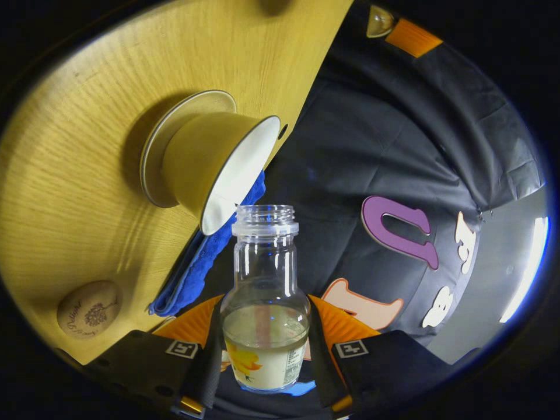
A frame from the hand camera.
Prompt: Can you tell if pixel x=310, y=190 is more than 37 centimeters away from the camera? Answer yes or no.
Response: yes

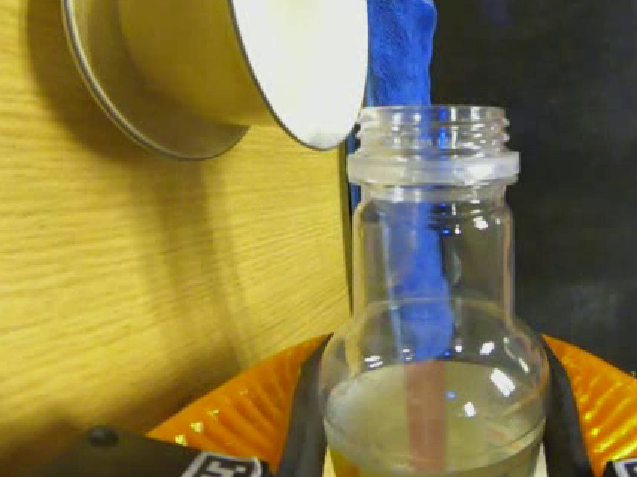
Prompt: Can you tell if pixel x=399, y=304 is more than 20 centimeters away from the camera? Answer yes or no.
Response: no

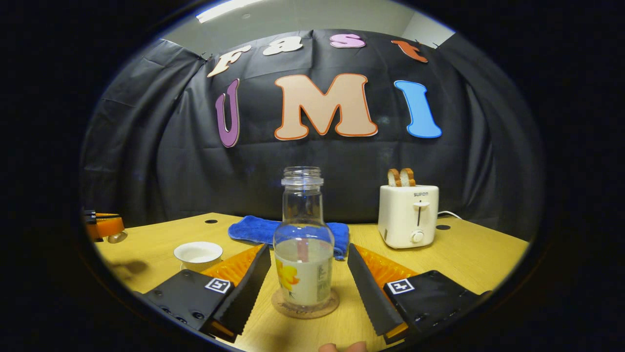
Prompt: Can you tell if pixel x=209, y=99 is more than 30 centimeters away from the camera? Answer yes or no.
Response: yes

